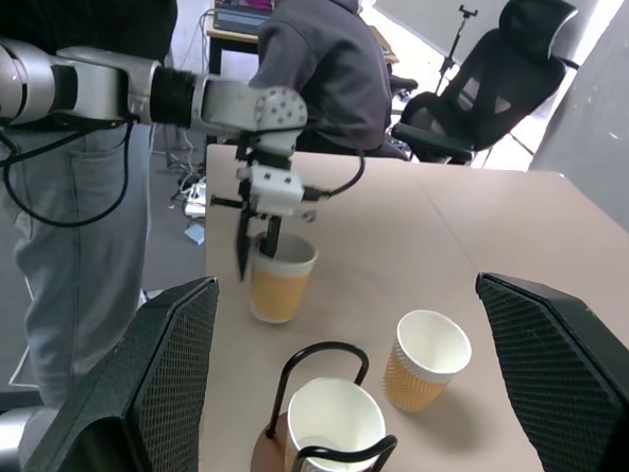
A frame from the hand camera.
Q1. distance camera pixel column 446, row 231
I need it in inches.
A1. 27.9

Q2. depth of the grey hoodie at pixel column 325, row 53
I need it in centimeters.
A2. 102.8

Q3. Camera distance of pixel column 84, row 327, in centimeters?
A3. 73.9

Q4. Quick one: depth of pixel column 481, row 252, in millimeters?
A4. 678

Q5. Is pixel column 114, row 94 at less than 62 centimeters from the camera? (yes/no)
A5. Yes.

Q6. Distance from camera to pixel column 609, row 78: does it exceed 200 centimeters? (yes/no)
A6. No.

